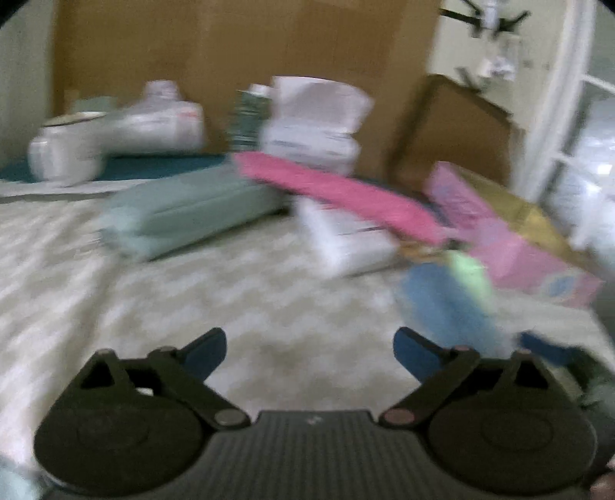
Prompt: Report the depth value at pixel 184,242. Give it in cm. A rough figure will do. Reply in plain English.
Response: Pixel 184,242 sits about 21 centimeters away.

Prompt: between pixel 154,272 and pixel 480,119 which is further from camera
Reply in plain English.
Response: Pixel 480,119, by depth.

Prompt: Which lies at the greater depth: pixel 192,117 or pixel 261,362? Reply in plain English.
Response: That's pixel 192,117.

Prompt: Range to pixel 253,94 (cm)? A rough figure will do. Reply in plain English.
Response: It's 36 centimeters away.

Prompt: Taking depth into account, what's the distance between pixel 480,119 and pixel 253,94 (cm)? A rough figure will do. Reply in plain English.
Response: 48 centimeters or so.

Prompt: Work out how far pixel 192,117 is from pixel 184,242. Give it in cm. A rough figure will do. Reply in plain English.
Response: approx 25 centimeters

